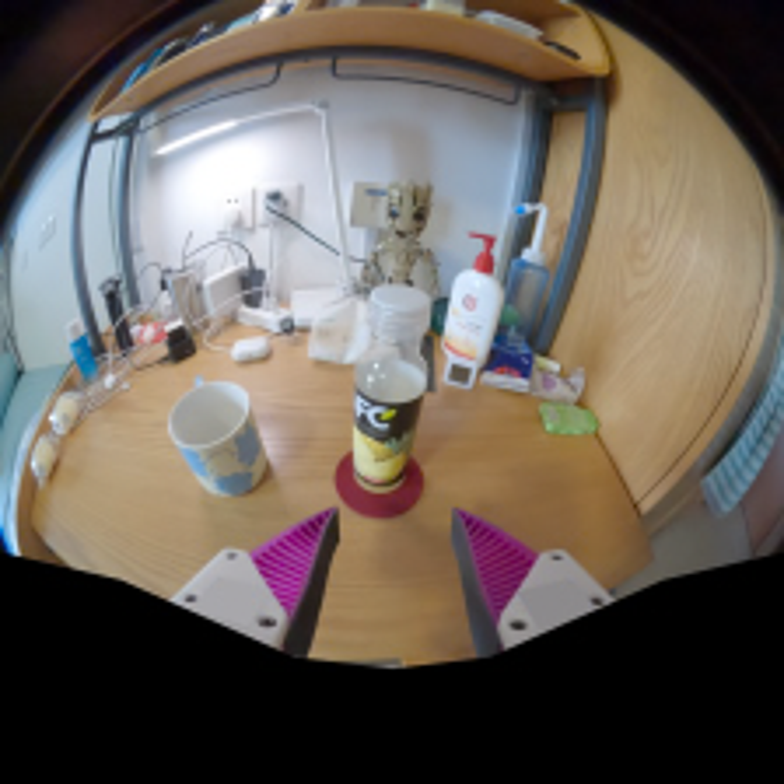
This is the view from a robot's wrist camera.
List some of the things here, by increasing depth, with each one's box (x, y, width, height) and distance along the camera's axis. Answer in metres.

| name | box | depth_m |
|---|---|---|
| clear plastic bottle | [354, 284, 76, 210] | 0.198 |
| red round coaster | [336, 452, 88, 66] | 0.266 |
| blue and white mug | [168, 382, 98, 115] | 0.270 |
| green soap bar | [539, 402, 59, 32] | 0.358 |
| white lotion pump bottle | [441, 234, 63, 154] | 0.376 |
| blue spray bottle | [500, 203, 50, 143] | 0.421 |
| blue tissue pack | [480, 343, 56, 49] | 0.425 |
| groot figurine | [360, 182, 81, 116] | 0.433 |
| white power strip | [238, 304, 56, 28] | 0.480 |

